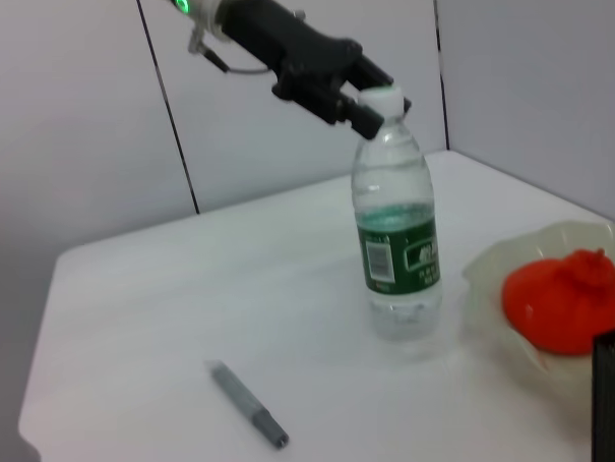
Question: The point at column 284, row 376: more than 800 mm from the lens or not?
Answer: No

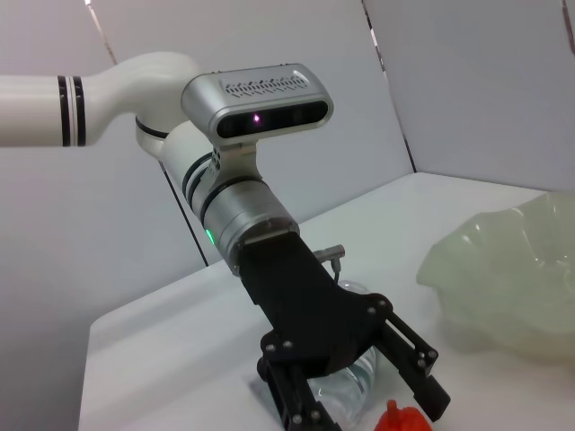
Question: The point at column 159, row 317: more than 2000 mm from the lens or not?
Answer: No

